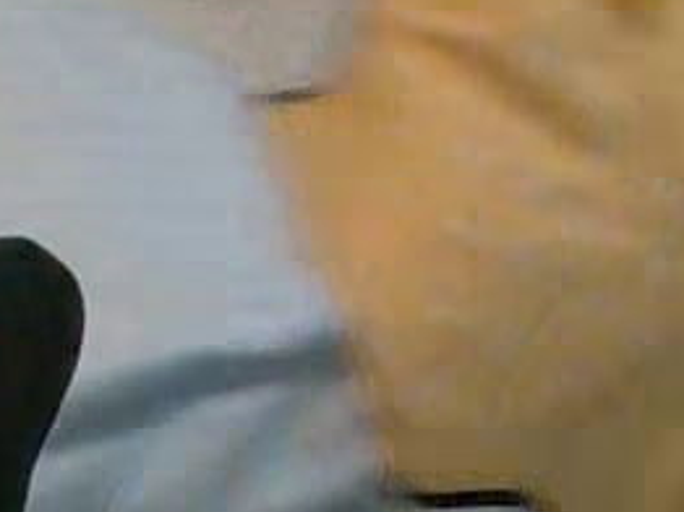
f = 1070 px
Can you estimate how far the spot at pixel (x=369, y=432) is from the spot at pixel (x=539, y=53) in cm? No need to be exact.
The estimated distance from the spot at pixel (x=369, y=432) to the spot at pixel (x=539, y=53) is 15 cm.
How far off is the spot at pixel (x=507, y=466) from the spot at pixel (x=283, y=61) in cm? No need to be exact.
The distance separating the spot at pixel (x=283, y=61) and the spot at pixel (x=507, y=466) is roughly 21 cm.
Would you say the spot at pixel (x=369, y=432) or the spot at pixel (x=283, y=61) is farther from the camera?
Looking at the spot at pixel (x=369, y=432) and the spot at pixel (x=283, y=61), the one further back is the spot at pixel (x=283, y=61).
